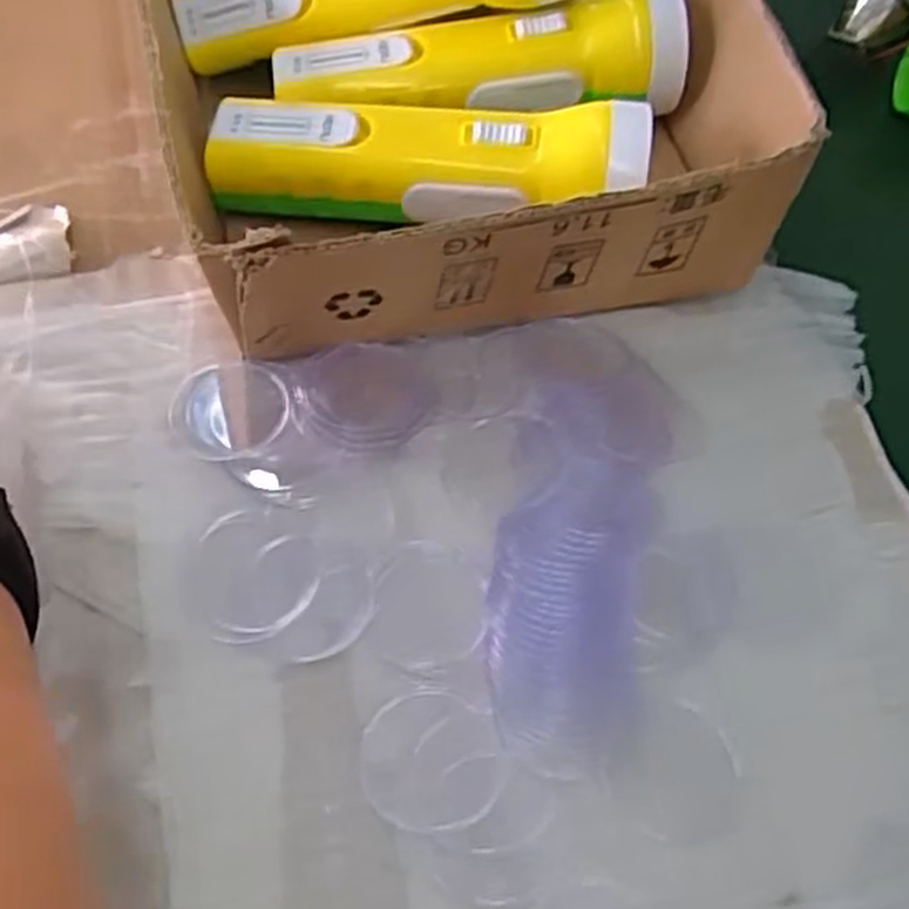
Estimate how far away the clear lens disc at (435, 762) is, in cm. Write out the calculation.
Edge pixels: (360, 761), (505, 761)
Actual size ≈ 4.5 cm
Size in pixels = 505 − 360 = 145 px
Focal length ≈ 930 px
Distance = focal length × actual size / size in pixels = 930 × 4.5 / 145 = 28.9 cm
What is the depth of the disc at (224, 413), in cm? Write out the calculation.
Edge pixels: (171, 413), (293, 412)
Actual size ≈ 4.5 cm
Size in pixels = √((293 − 171)² + (413 − 412)²) = 122 px
Distance = focal length × actual size / size in pixels = 930 × 4.5 / 122 = 34.3 cm
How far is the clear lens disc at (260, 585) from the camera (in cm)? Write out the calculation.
Edge pixels: (252, 507), (251, 646)
Actual size ≈ 4.6 cm
Size in pixels = √((252 − 251)² + (646 − 507)²) = 139 px
Distance = focal length × actual size / size in pixels = 930 × 4.6 / 139 = 30.8 cm
